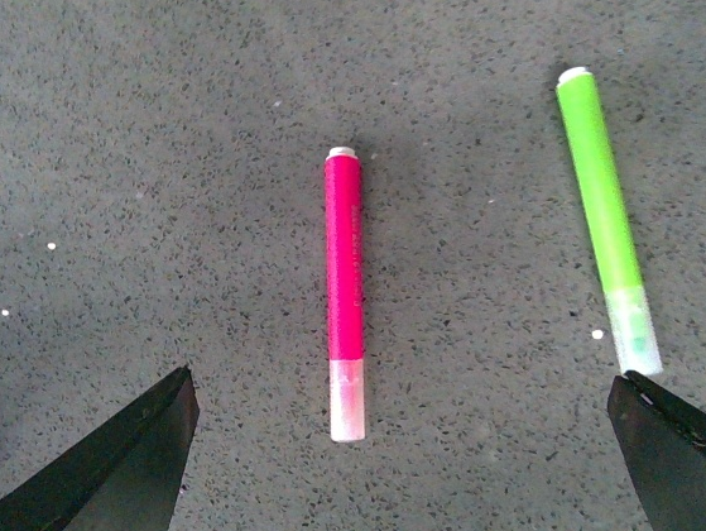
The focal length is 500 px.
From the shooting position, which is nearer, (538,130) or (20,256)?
(538,130)

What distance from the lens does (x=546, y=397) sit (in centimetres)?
21.2

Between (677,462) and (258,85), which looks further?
(258,85)

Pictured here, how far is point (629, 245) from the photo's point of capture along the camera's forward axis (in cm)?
20.1

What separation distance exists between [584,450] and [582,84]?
15.3 centimetres

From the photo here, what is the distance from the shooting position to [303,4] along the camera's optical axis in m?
0.258

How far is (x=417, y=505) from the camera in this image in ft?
0.714

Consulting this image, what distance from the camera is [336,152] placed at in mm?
231

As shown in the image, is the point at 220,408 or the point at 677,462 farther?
the point at 220,408

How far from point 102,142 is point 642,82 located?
26.8 cm

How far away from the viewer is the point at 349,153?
232 mm

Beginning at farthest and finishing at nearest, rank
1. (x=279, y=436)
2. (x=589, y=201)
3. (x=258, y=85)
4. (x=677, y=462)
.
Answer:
(x=258, y=85) → (x=279, y=436) → (x=589, y=201) → (x=677, y=462)

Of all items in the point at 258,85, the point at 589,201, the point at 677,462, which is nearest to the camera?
the point at 677,462

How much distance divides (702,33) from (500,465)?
20.5cm

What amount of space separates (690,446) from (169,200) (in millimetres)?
243

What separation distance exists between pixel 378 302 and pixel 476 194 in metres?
0.066

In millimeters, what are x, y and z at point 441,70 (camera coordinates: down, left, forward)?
(-92, -42, 239)

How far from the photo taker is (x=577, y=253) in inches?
8.50

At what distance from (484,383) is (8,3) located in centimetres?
34.3

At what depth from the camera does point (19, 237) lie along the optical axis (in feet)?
0.905

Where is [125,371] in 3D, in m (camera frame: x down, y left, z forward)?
(0.054, 0.115, 0.253)

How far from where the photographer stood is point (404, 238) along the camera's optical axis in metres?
0.232

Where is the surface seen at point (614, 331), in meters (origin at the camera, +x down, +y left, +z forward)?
(0.027, -0.106, 0.204)
